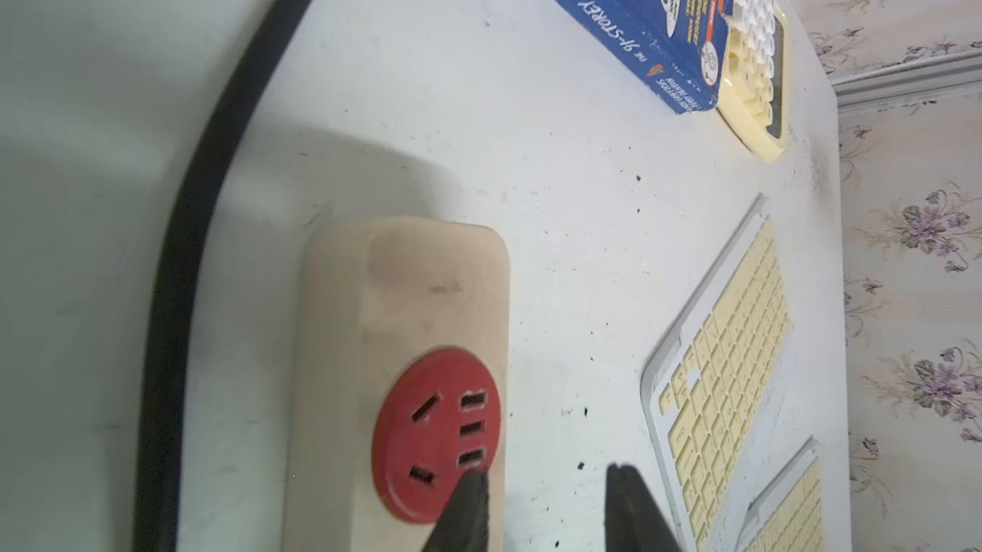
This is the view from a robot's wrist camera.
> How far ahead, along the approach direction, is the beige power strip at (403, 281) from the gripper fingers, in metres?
about 0.034 m
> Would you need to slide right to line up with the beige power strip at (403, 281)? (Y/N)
N
